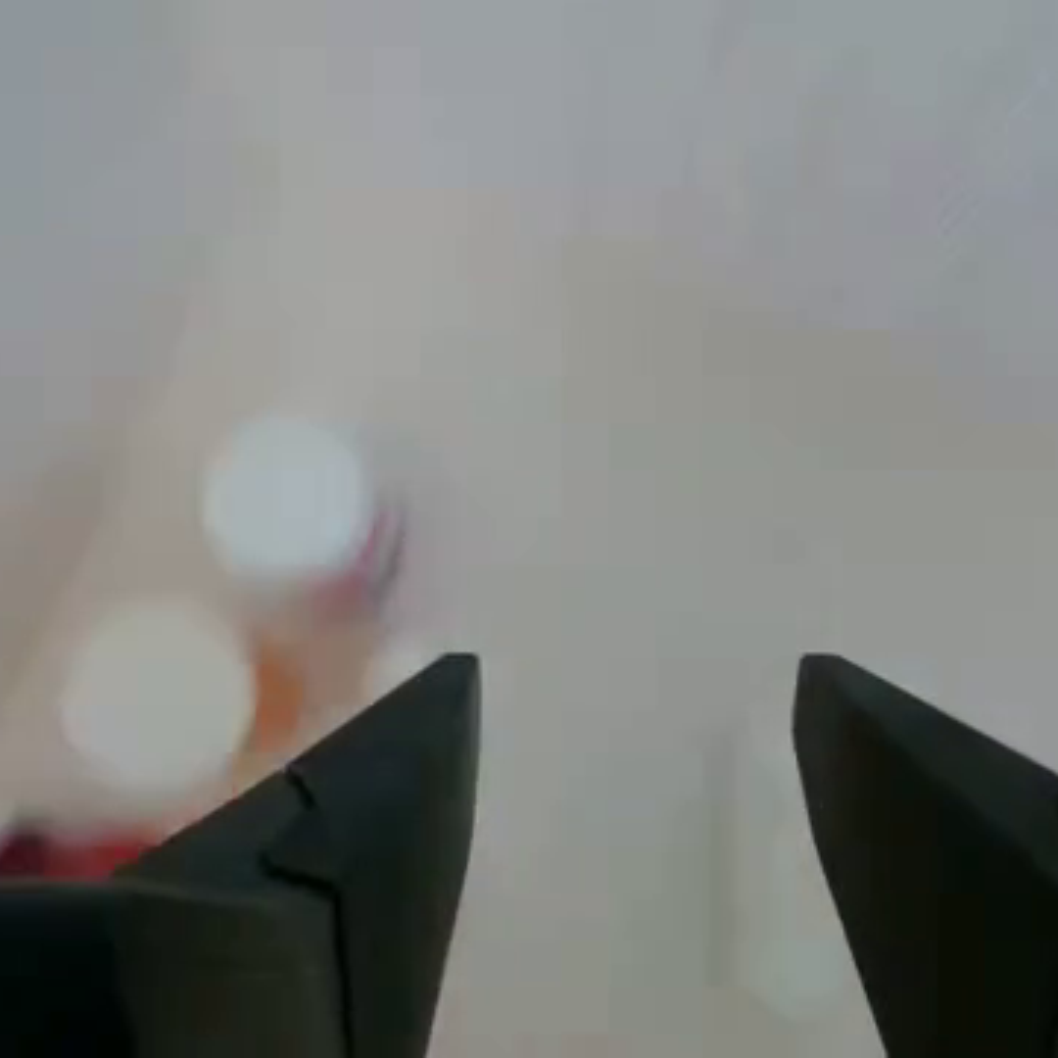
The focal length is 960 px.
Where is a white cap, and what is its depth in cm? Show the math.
Position in the image: (157, 689)
Edges: (115, 786), (201, 613)
Size in the image = √((201 - 115)² + (786 - 613)²) = 193 px
Actual size ≈ 4.4 cm
Depth = focal length · actual size / size in the image = 960 · 4.4 / 193 = 21.9 cm
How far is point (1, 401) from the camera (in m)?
0.302
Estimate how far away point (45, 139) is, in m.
0.323
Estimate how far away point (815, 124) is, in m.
0.334
